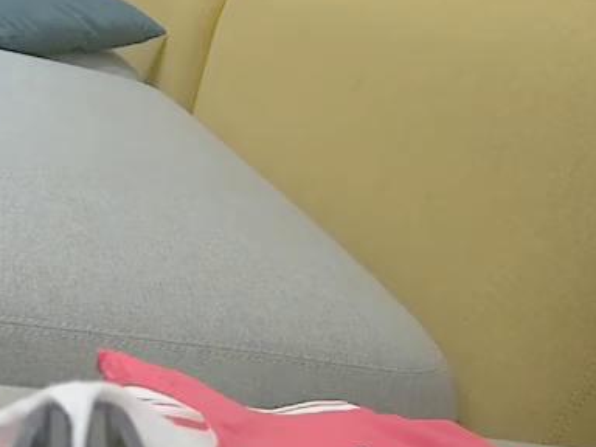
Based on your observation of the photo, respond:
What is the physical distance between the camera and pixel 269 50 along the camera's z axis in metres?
1.336

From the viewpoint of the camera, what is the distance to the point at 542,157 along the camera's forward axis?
2.486 feet

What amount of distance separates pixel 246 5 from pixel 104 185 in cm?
79.5

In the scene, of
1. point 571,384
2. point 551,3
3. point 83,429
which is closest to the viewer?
point 83,429

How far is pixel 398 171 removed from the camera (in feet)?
3.070

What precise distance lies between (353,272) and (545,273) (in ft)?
0.613

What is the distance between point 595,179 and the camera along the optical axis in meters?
0.704

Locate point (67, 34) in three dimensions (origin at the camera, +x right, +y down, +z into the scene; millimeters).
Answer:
(-468, -394, 1585)

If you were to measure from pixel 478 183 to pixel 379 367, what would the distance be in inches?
9.33

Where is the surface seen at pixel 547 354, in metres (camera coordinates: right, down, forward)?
(0.203, 0.113, 0.705)

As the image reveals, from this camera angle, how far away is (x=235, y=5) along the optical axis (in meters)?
1.534

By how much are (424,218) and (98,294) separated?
0.413 m

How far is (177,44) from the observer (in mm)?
1750

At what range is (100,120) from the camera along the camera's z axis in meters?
1.064

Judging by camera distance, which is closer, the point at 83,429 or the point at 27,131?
the point at 83,429

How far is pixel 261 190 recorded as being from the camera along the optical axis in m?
0.997

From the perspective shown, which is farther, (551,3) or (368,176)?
(368,176)
